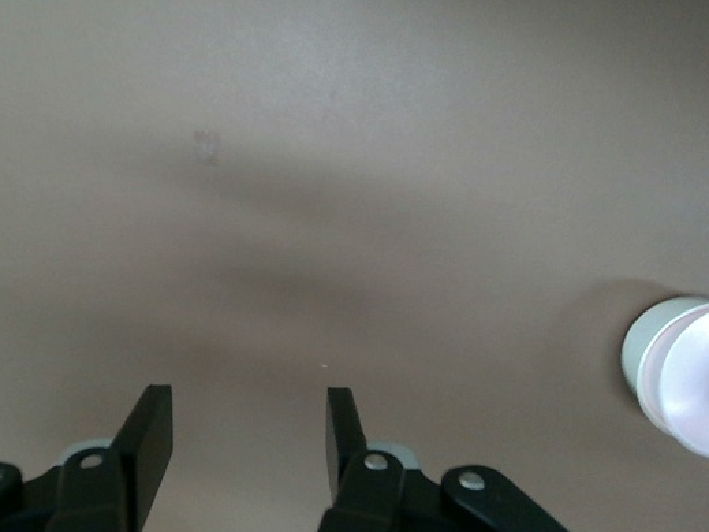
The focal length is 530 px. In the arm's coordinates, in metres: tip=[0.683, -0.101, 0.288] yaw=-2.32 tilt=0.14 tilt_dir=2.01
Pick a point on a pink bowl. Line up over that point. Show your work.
Pink bowl: pixel (690, 382)
Where the gripper would land: (287, 211)
Error right in the picture: about 0.326 m
Error up in the picture: about -0.136 m
Picture right, in the arm's axes = (cos(yaw), sin(yaw)) = (cos(-2.32), sin(-2.32)) = (-0.681, -0.732)
Picture up, in the arm's axes = (-sin(yaw), cos(yaw)) = (0.732, -0.681)
Move = error right * picture right + error up * picture up = 0.326 * (-0.681, -0.732) + (-0.136) * (0.732, -0.681) = (-0.322, -0.146) m
New position = tip + move = (0.683, -0.101) + (-0.322, -0.146) = (0.361, -0.247) m
Distance to move = sqrt((-0.322)^2 + (-0.146)^2) = 0.354 m
Lined up before moving (within 0.02 m)? 0.354 >= 0.02, so no
